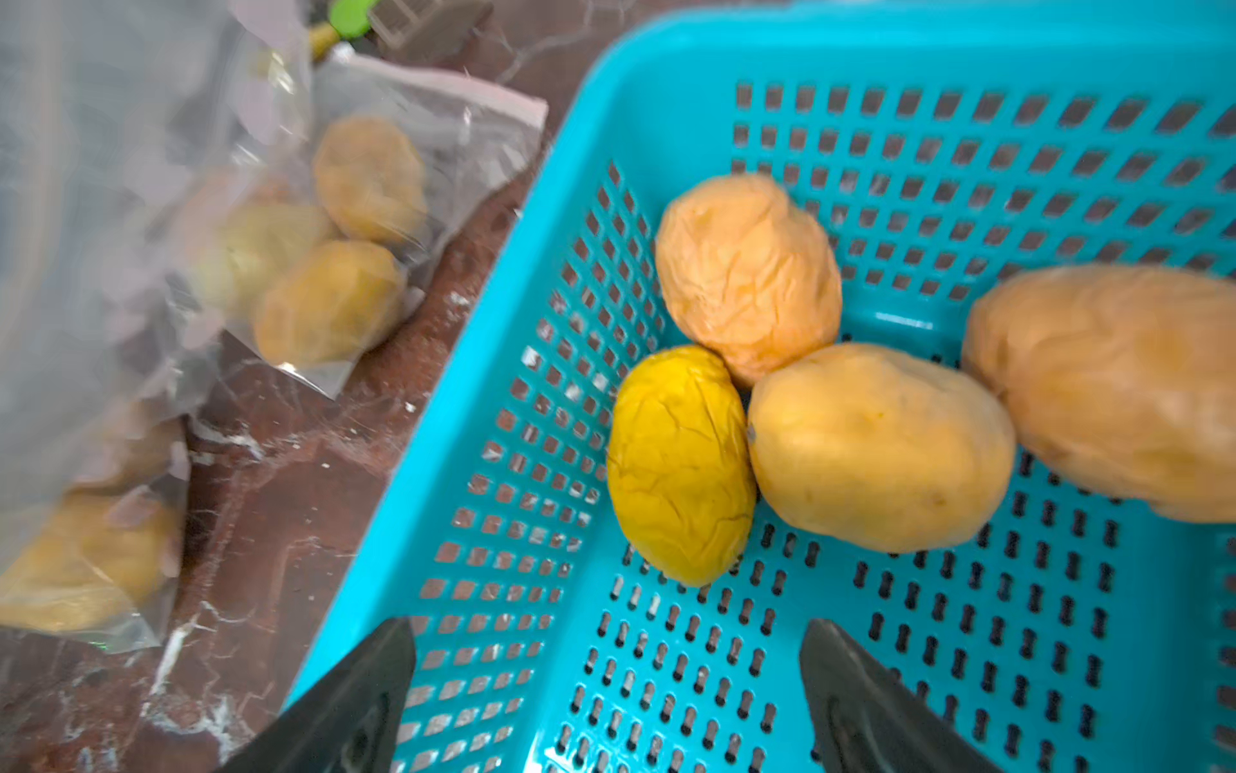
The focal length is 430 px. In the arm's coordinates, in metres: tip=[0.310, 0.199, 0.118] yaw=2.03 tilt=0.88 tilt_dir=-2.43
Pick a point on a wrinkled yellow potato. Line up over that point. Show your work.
Wrinkled yellow potato: pixel (1101, 350)
Where the gripper would land: (676, 607)
Gap right in the image: about 0.138 m
Gap up in the image: about 0.071 m
Image right, in the arm's axes = (cos(yaw), sin(yaw)) = (cos(2.03), sin(2.03)) = (-0.443, 0.896)
Image up, in the arm's axes = (-sin(yaw), cos(yaw)) = (-0.896, -0.443)
Move = gap right * image right + gap up * image up = 0.138 * (-0.443, 0.896) + 0.071 * (-0.896, -0.443) = (-0.125, 0.092) m
Goal = tip + move = (0.310, 0.199) + (-0.125, 0.092) = (0.185, 0.291) m
Length of the move = sqrt((-0.125)^2 + 0.092^2) = 0.155 m
Lined up already (within 0.02 m)? 0.155 >= 0.02, so no
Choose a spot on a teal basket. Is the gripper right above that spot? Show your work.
Teal basket: pixel (989, 143)
Where the gripper would land: (676, 607)
Gap right in the image: about 0.118 m
Gap up in the image: about 0.133 m
Image right, in the arm's axes = (cos(yaw), sin(yaw)) = (cos(2.03), sin(2.03)) = (-0.443, 0.896)
Image up, in the arm's axes = (-sin(yaw), cos(yaw)) = (-0.896, -0.443)
Move = gap right * image right + gap up * image up = 0.118 * (-0.443, 0.896) + 0.133 * (-0.896, -0.443) = (-0.171, 0.047) m
Goal = tip + move = (0.310, 0.199) + (-0.171, 0.047) = (0.139, 0.246) m
Length of the move = sqrt((-0.171)^2 + 0.047^2) = 0.177 m
Lined up (within 0.02 m)? 0.177 >= 0.02, so no
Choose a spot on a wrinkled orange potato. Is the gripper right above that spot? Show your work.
Wrinkled orange potato: pixel (749, 275)
Where the gripper would land: (676, 607)
Gap right in the image: about 0.042 m
Gap up in the image: about 0.110 m
Image right, in the arm's axes = (cos(yaw), sin(yaw)) = (cos(2.03), sin(2.03)) = (-0.443, 0.896)
Image up, in the arm's axes = (-sin(yaw), cos(yaw)) = (-0.896, -0.443)
Move = gap right * image right + gap up * image up = 0.042 * (-0.443, 0.896) + 0.110 * (-0.896, -0.443) = (-0.117, -0.011) m
Goal = tip + move = (0.310, 0.199) + (-0.117, -0.011) = (0.193, 0.188) m
Length of the move = sqrt((-0.117)^2 + (-0.011)^2) = 0.118 m
Lined up (within 0.02 m)? 0.118 >= 0.02, so no
